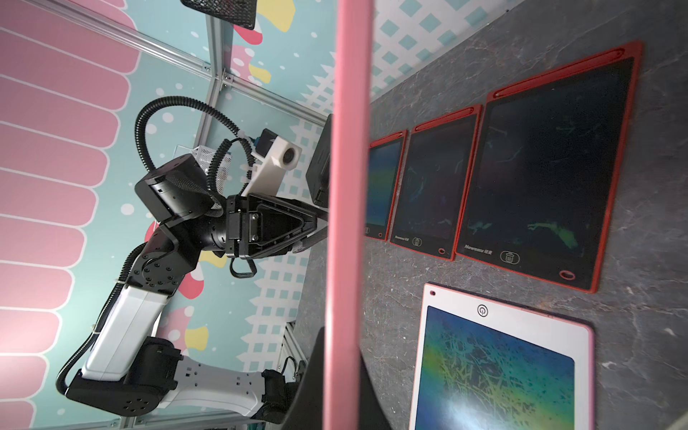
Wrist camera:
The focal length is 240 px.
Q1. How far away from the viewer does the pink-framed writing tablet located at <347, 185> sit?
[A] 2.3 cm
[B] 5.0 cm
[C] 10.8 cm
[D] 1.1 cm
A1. [B] 5.0 cm

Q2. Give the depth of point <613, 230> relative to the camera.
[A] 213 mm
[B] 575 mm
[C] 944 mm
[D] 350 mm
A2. [A] 213 mm

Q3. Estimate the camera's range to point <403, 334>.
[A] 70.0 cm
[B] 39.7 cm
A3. [B] 39.7 cm

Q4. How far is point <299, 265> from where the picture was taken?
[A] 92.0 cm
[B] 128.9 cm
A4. [A] 92.0 cm

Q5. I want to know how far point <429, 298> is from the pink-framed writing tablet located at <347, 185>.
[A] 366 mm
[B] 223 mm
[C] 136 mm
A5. [A] 366 mm

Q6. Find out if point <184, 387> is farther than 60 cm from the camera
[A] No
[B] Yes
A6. [A] No

